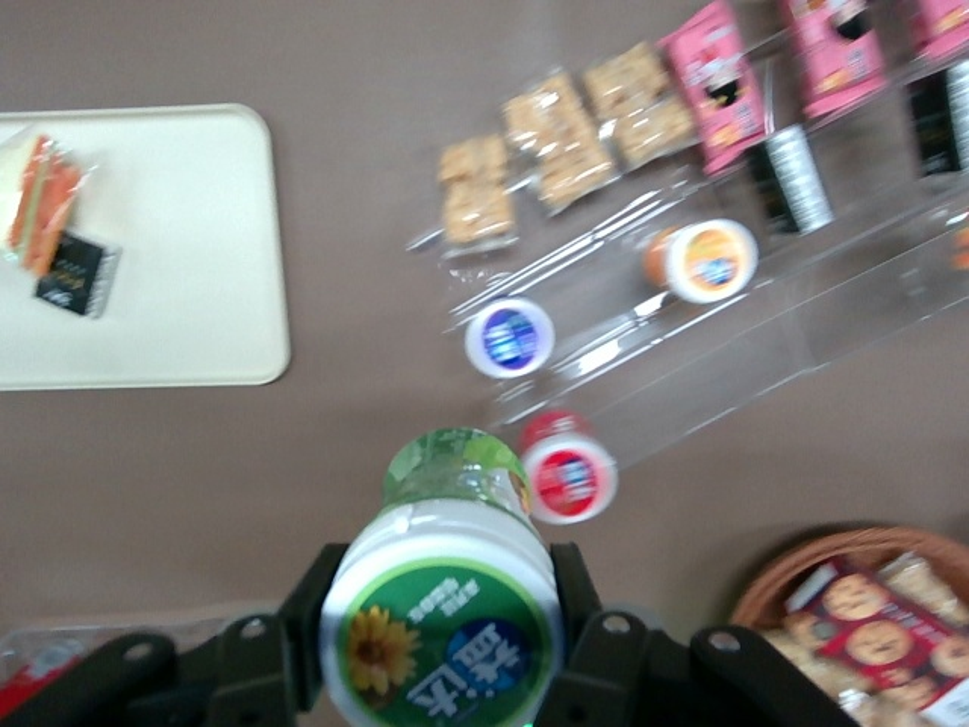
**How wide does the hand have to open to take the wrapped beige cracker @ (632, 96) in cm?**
6.6 cm

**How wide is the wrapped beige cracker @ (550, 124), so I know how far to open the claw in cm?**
6.0 cm

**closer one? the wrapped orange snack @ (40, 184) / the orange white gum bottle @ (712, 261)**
The orange white gum bottle

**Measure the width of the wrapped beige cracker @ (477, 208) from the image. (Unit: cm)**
5.7 cm

